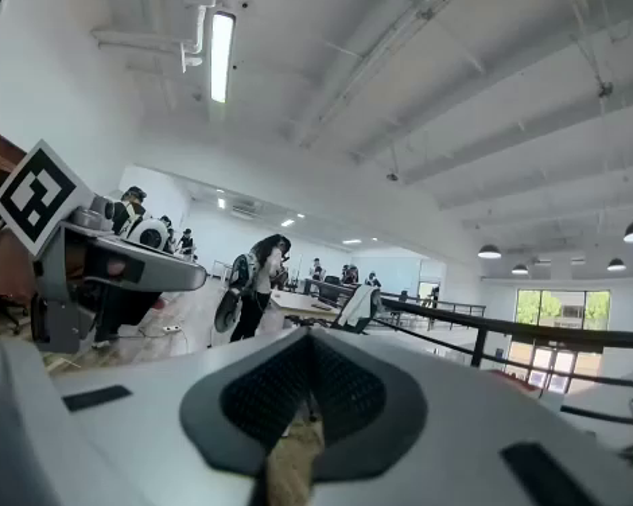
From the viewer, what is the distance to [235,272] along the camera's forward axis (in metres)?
2.111

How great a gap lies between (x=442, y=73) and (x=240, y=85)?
112.88 inches

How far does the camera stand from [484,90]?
1.628 m

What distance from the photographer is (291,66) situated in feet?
6.524

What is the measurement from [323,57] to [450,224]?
530.7 cm

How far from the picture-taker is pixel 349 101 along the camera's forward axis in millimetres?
2288

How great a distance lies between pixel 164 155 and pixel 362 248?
18.143 feet

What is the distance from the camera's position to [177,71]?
6.218 feet

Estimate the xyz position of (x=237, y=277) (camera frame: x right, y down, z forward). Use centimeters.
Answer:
(-84.3, 27.7, 210.4)

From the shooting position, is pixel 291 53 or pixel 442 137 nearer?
pixel 291 53

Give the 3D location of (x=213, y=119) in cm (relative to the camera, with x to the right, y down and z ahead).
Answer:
(-185.7, -235.7, 292.4)

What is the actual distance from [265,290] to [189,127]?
3253 millimetres

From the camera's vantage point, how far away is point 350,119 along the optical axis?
2.935 m

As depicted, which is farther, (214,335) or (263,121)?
(263,121)

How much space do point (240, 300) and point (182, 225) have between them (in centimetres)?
479.4

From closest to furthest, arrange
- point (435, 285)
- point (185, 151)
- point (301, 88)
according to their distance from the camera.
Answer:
1. point (301, 88)
2. point (185, 151)
3. point (435, 285)

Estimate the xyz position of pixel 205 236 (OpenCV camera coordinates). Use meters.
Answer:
(-3.382, -0.462, 5.714)

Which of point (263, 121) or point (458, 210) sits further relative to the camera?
point (458, 210)

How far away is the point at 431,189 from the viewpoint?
456.2 centimetres

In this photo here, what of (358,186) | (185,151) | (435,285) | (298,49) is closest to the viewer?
(298,49)

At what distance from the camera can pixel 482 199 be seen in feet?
13.144

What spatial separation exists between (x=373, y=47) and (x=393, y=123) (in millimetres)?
1427

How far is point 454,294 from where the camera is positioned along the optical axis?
5.402m
